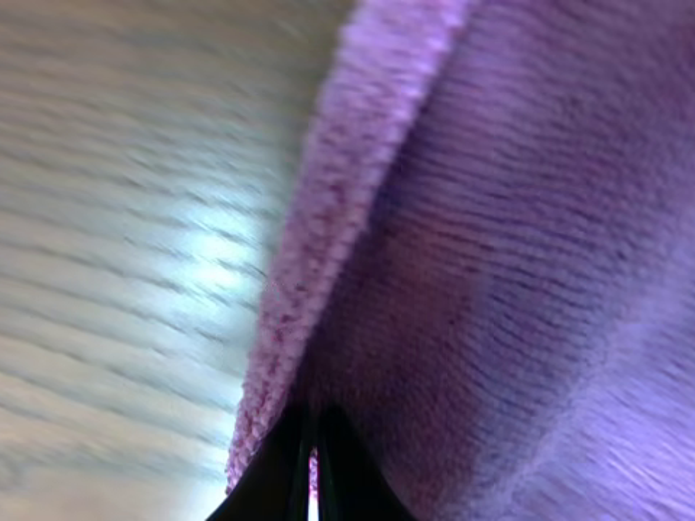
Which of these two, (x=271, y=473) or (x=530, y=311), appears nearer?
(x=271, y=473)

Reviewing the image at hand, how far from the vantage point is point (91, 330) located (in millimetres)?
92

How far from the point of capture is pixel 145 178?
80mm

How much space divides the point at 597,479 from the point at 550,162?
0.210ft

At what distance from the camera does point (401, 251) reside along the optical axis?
0.288ft

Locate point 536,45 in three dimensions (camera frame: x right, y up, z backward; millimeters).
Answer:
(30, 34, -76)

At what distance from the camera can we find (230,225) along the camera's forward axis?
82 mm

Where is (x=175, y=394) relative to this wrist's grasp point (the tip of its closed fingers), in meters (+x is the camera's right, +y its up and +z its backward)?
(-0.028, 0.006, -0.001)

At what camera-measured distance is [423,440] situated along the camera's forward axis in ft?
0.32

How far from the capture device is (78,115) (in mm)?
77

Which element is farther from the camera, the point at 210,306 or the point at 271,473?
the point at 210,306

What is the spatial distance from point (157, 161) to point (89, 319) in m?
0.04

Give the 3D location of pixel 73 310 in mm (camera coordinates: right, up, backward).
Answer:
(-56, -10, -91)

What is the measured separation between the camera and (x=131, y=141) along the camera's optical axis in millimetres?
78

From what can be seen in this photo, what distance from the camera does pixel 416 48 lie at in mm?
75

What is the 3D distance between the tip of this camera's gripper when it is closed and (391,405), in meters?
0.02

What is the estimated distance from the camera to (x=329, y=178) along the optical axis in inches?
3.16

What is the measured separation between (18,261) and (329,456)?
71mm

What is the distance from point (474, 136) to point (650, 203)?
0.03 meters

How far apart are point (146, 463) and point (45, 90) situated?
0.265 feet

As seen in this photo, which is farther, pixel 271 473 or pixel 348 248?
pixel 348 248

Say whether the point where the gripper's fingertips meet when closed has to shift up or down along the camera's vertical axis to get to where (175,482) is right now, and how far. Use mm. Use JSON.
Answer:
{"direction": "down", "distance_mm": 17}

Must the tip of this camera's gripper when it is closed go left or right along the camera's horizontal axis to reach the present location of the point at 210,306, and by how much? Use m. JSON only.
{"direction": "left", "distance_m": 0.018}

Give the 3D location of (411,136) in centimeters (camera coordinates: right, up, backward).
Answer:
(1.1, 2.1, -7.9)
